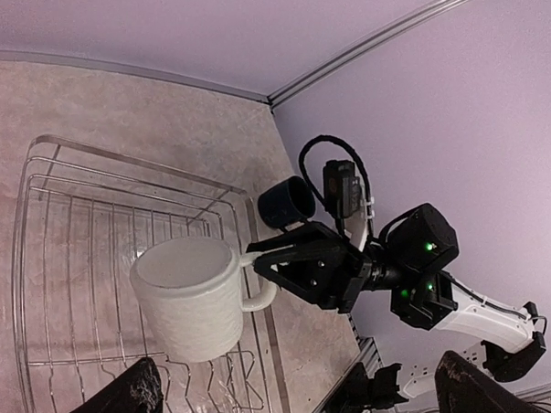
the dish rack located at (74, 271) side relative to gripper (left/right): Left.
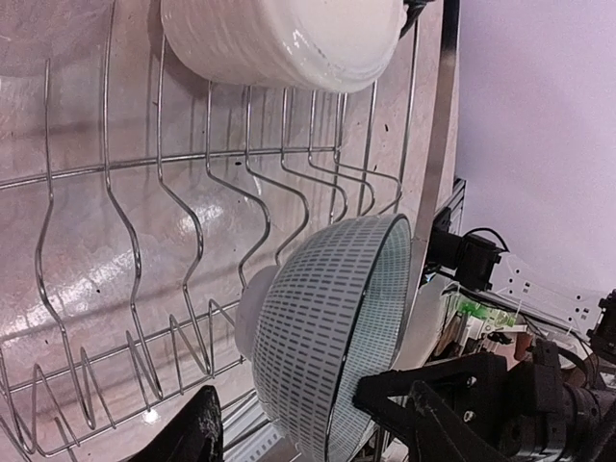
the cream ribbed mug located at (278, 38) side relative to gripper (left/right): Left.
